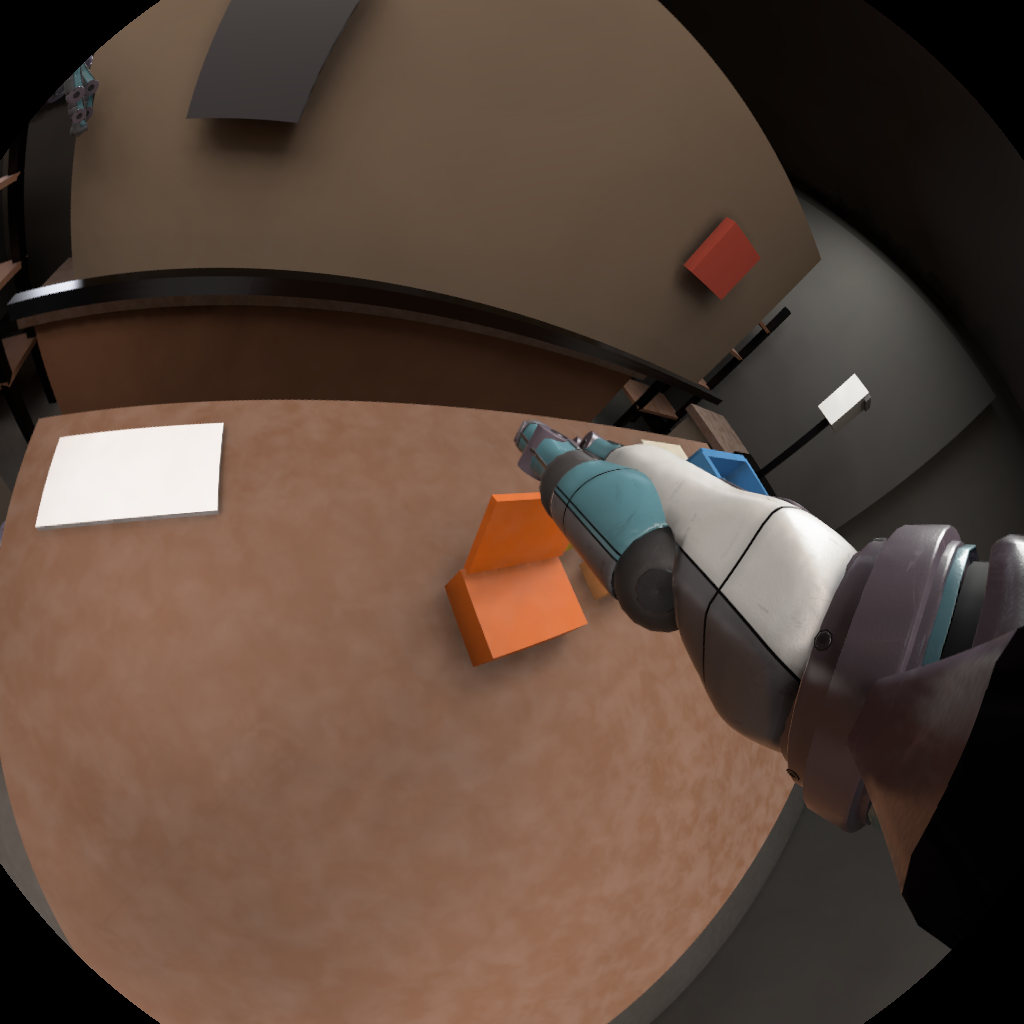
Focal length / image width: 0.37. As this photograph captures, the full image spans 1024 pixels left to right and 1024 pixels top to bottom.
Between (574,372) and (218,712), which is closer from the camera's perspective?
(218,712)

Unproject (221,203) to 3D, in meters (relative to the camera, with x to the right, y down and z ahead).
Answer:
(-0.404, -0.429, 0.277)

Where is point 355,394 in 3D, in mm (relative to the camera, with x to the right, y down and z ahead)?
(-695, -522, 1508)

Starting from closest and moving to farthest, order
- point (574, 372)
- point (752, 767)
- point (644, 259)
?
point (752, 767), point (644, 259), point (574, 372)

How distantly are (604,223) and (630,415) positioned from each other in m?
1.92

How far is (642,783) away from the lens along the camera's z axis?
396 millimetres

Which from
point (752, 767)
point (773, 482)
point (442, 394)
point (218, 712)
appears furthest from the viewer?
point (773, 482)

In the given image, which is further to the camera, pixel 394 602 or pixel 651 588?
pixel 394 602

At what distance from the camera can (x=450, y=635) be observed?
39.7 cm

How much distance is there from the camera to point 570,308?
2.420 feet

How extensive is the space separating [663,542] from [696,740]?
1.943 feet

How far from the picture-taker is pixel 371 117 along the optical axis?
27.0 cm

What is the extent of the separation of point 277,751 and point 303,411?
0.42m

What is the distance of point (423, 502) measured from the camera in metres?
0.48

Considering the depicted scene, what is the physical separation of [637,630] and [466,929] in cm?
48.0

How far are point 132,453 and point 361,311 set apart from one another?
1058 millimetres

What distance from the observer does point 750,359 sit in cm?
223.5

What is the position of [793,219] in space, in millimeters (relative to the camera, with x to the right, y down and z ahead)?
(758, -788, 578)

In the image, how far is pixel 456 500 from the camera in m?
0.51

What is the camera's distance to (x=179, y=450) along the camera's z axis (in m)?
0.32

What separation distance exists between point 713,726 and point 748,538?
2.130 feet

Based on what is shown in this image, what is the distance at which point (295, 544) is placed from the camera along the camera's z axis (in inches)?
14.10

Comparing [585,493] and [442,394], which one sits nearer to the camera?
[585,493]
